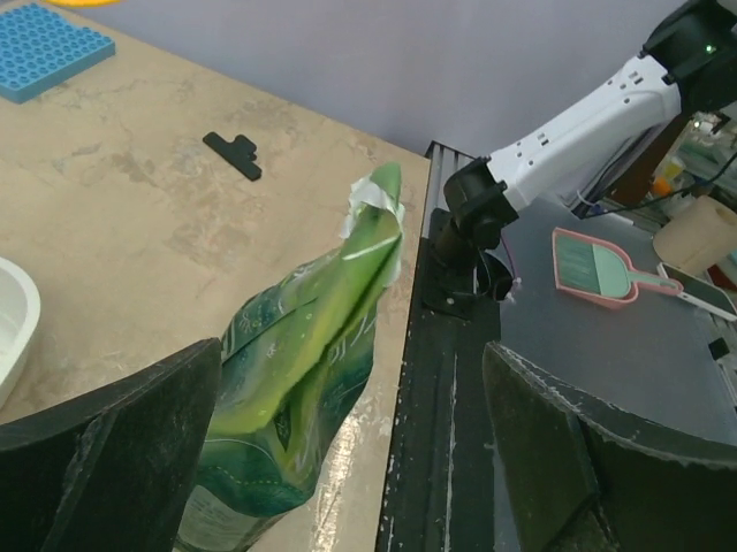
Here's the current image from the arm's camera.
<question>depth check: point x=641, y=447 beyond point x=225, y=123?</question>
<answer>no</answer>
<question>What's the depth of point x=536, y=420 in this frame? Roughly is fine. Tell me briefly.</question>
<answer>103 mm from the camera.</answer>
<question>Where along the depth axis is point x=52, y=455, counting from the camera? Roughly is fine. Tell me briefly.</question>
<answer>Estimated at 71 mm.</answer>
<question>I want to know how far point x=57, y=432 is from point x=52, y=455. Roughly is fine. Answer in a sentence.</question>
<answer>The distance is about 6 mm.</answer>
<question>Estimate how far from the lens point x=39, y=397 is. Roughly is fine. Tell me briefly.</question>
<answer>Roughly 368 mm.</answer>
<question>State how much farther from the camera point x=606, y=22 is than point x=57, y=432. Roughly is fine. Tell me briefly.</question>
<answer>Around 574 mm deeper.</answer>
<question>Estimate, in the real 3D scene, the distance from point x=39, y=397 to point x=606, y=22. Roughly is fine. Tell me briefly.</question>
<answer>827 mm or so.</answer>
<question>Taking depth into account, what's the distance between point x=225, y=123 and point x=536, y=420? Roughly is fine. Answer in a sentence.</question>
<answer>That's roughly 682 mm.</answer>
